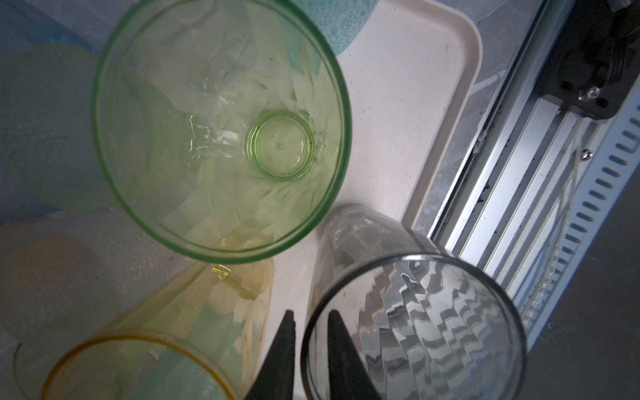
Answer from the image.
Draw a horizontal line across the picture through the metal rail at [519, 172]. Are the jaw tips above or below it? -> In the picture, the jaw tips are below the metal rail at [519, 172].
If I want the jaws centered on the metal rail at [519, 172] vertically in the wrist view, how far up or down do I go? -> In the gripper's frame, the metal rail at [519, 172] sits relative to its pointing line, up or down, at 1.0 cm up.
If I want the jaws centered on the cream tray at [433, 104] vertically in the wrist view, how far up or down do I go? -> In the gripper's frame, the cream tray at [433, 104] sits relative to its pointing line, up or down, at 6.6 cm up.
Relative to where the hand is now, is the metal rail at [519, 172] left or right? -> To reach the metal rail at [519, 172], the hand has to go right.
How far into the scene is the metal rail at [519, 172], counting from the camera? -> From the lens, the metal rail at [519, 172] is about 21.5 cm away.
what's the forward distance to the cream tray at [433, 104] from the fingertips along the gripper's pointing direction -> Only counting the approach direction, the cream tray at [433, 104] is forward of the fingertip plane by 15.1 cm.
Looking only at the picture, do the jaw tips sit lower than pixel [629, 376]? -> No.
